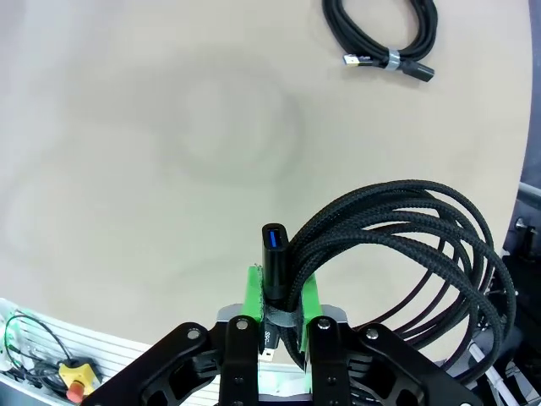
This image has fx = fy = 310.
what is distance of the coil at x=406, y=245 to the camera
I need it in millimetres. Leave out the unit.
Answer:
111
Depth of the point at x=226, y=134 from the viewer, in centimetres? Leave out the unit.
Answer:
28.7
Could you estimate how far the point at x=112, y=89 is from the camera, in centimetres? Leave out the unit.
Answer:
27.0
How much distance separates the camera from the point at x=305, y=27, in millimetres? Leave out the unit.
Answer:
258
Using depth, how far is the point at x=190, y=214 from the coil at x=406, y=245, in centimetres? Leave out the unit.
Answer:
24.1
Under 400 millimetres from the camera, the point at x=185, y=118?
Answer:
yes
